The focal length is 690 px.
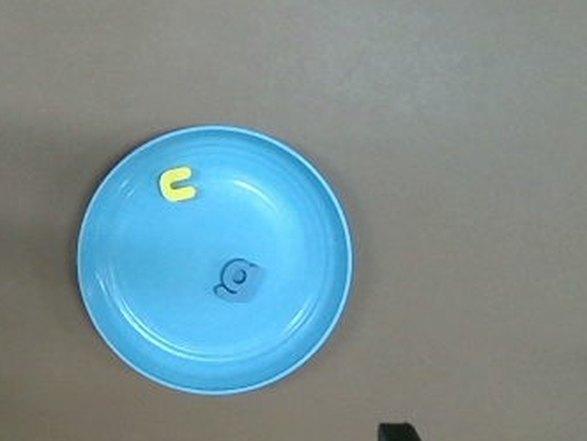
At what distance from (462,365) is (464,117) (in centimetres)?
18.9

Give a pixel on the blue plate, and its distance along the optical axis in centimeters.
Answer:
(140,307), 50.7 centimeters

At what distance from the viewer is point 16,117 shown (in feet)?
1.580

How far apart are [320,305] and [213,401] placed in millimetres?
115

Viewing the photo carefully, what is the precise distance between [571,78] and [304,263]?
235 millimetres

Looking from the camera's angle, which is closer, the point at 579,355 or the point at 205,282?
the point at 205,282

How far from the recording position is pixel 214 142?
48.7 cm

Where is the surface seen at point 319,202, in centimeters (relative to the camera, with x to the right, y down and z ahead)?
(1.7, -1.3, 50.0)

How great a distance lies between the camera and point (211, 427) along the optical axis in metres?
0.538

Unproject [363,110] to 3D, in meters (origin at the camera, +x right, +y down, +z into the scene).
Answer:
(0.050, -0.080, 0.504)

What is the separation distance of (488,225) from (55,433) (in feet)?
1.209

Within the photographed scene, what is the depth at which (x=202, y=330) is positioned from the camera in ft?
1.690

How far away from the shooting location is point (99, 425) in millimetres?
530

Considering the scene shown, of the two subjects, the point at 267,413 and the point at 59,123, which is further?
the point at 267,413

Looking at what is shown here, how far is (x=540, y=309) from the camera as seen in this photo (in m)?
0.542

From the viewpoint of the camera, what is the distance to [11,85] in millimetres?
477

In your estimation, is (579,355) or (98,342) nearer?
(98,342)

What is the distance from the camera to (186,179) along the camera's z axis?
0.495 metres
